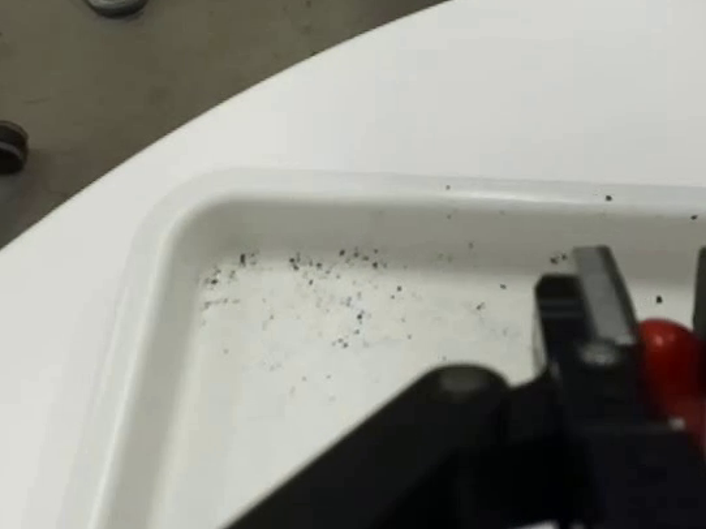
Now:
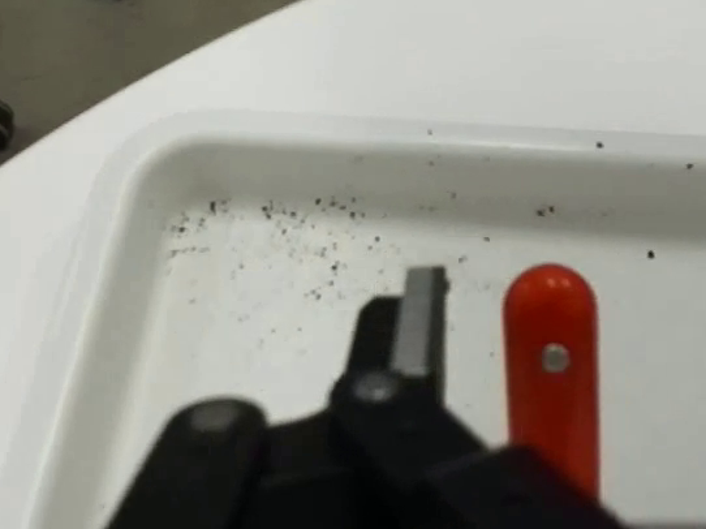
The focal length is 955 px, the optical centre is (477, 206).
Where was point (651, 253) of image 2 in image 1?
[659, 298]
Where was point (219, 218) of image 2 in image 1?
[249, 270]
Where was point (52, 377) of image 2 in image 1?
[100, 430]
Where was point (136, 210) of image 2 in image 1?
[172, 267]
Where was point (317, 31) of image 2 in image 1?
[336, 84]
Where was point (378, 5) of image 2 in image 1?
[394, 57]
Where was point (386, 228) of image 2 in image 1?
[407, 278]
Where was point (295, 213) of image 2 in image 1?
[320, 264]
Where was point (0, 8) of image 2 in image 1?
[12, 30]
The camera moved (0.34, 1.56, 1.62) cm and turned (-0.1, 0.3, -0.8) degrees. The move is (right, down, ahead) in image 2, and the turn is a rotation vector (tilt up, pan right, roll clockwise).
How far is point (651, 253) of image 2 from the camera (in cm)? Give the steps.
Same point in image 1: (659, 298)
Lens distortion: small
Corrected for the turn = (659, 298) rotated by (0.1, -0.3, 0.8) degrees = (653, 299)
Parallax in y = 299 - 253 = 46 px
Pixels from centre = 299 - 206 = 93 px
Depth = (focal length * move down - pixels from centre * move ahead) / parallax = (955 * 1.56 - 93 * 1.62) / 46 = (1489.8 - 150.66) / 46 = 1339.14 / 46 = 29.1 cm
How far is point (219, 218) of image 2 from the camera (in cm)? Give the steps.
Same point in image 1: (249, 270)
Lens distortion: small
Corrected for the turn = (249, 270) rotated by (0.1, -0.3, 0.8) degrees = (243, 265)
Parallax in y = 265 - 218 = 47 px
Pixels from centre = 265 - 206 = 59 px
Depth = (focal length * move down - pixels from centre * move ahead) / parallax = (955 * 1.56 - 59 * 1.62) / 47 = (1489.8 - 95.58) / 47 = 1394.22 / 47 = 29.7 cm
